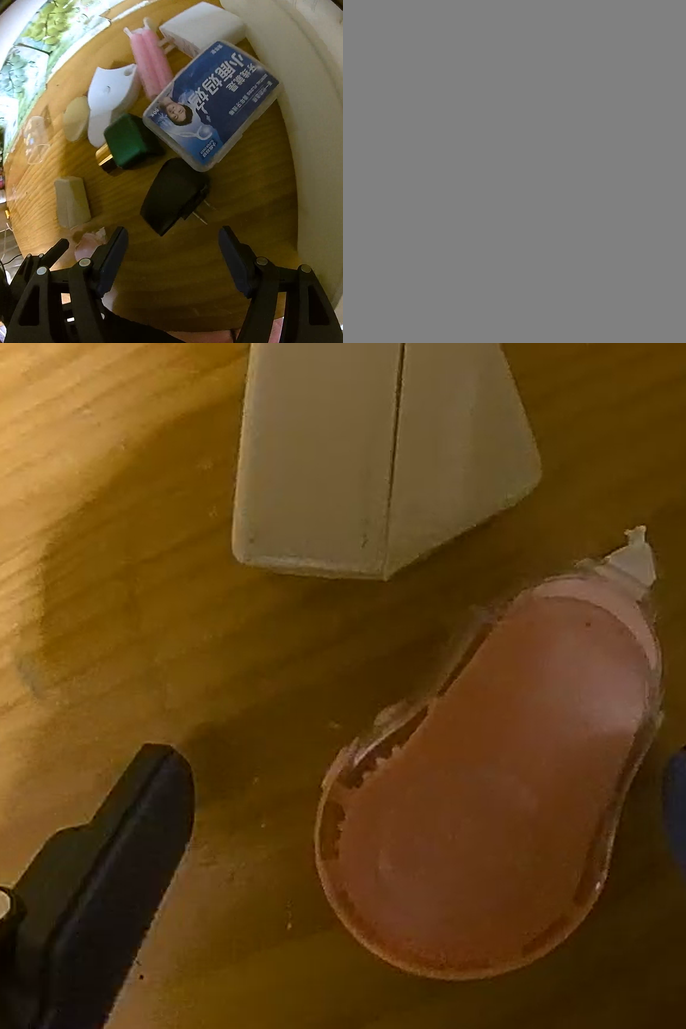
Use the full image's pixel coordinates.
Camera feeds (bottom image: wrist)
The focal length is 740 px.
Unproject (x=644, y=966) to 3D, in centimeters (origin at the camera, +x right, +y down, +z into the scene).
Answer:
(5.7, 5.8, 12.9)

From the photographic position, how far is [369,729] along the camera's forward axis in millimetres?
117

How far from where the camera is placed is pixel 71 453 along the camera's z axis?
12.7 cm

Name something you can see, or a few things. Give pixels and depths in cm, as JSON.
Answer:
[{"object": "matte grey case", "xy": [370, 385], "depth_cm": 9.8}, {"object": "pink correction-tape dispenser", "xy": [489, 778], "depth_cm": 11.1}]

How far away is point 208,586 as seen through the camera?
12.8 centimetres

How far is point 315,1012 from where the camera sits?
134 mm

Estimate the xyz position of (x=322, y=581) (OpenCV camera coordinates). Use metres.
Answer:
(-0.004, -0.018, 0.126)

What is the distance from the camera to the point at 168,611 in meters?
0.128

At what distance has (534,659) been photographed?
109mm

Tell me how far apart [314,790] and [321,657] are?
2.4 cm

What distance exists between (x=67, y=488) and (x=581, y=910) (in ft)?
0.385

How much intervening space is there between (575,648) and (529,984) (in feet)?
0.223

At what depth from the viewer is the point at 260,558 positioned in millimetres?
103

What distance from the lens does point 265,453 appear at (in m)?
0.100

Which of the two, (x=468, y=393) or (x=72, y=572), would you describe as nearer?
(x=468, y=393)

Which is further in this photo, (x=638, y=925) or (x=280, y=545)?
(x=638, y=925)
